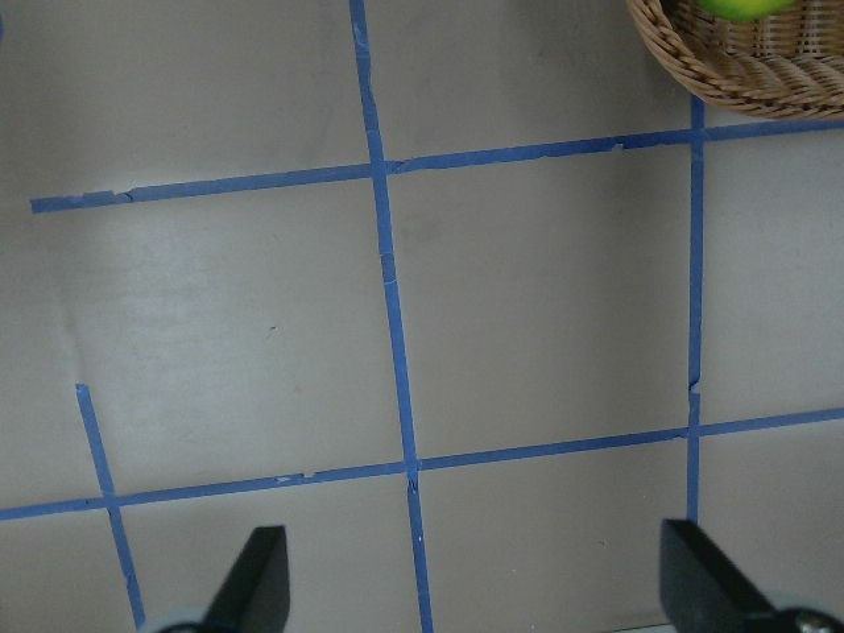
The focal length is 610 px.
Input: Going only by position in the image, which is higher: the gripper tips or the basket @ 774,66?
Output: The basket @ 774,66.
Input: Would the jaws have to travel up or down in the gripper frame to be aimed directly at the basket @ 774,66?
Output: Up.
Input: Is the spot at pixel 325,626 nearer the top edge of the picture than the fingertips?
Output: No.
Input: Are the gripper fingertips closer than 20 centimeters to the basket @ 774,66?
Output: No.
